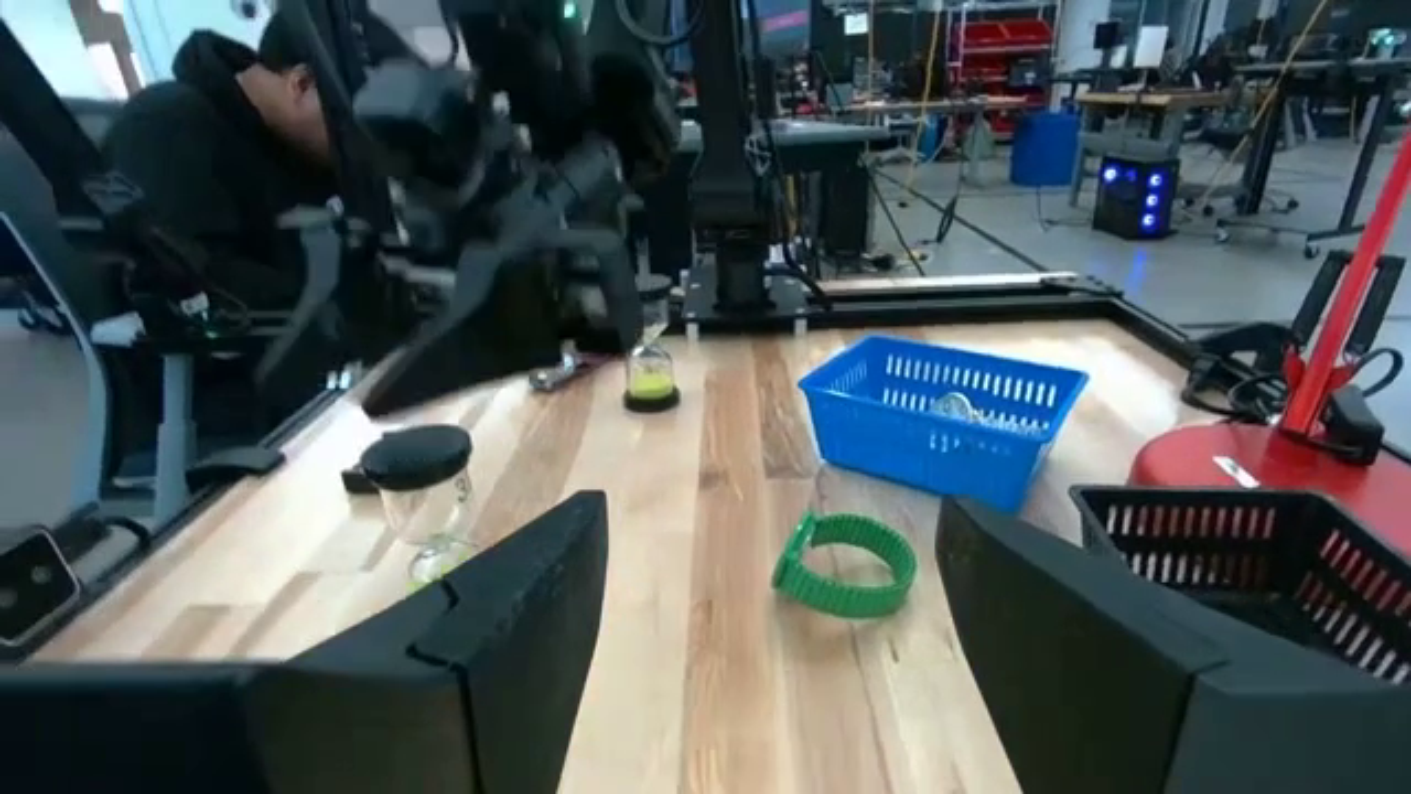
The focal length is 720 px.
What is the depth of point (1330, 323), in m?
0.373
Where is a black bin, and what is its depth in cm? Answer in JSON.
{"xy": [1262, 552], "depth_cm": 33.5}
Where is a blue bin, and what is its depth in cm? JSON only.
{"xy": [942, 440], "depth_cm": 41.8}
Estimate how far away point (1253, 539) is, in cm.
33.5
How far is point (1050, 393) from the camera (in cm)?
47.3
